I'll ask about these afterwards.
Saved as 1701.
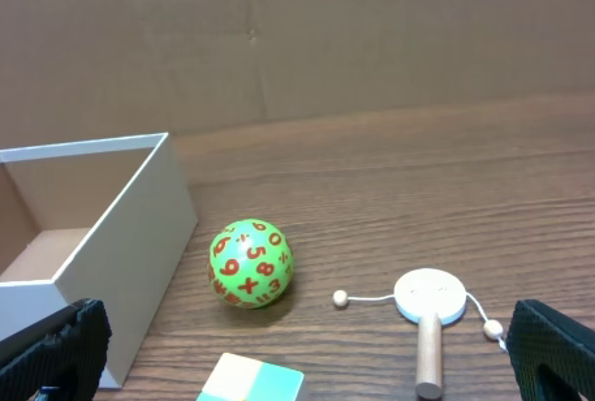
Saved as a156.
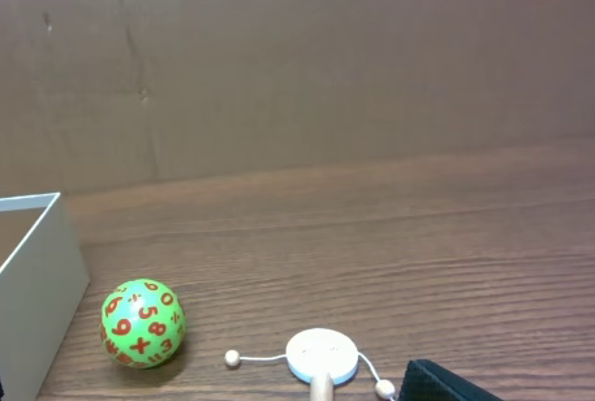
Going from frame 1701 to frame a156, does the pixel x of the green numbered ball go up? No.
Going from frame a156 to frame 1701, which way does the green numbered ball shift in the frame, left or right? Right.
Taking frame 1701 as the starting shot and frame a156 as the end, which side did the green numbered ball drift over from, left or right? Right.
